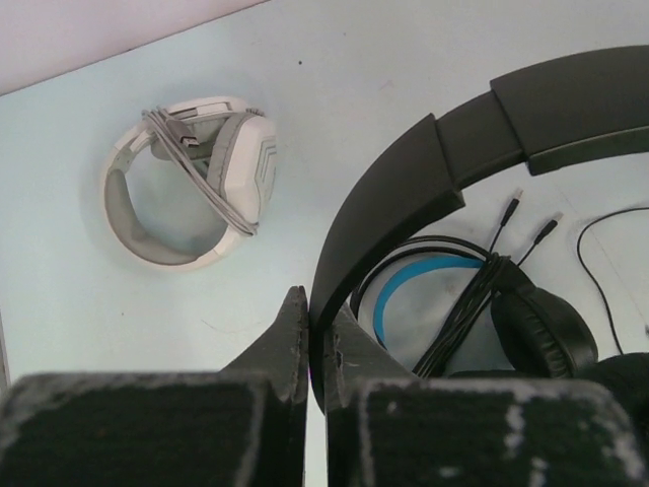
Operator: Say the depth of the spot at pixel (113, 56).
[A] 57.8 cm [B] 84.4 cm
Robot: [A] 57.8 cm
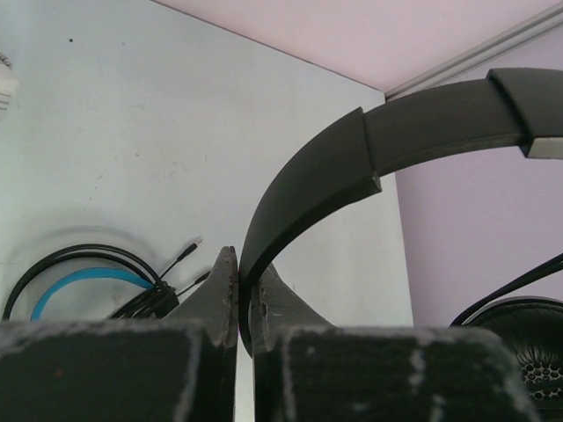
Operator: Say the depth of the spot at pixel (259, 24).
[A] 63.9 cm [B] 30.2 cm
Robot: [A] 63.9 cm
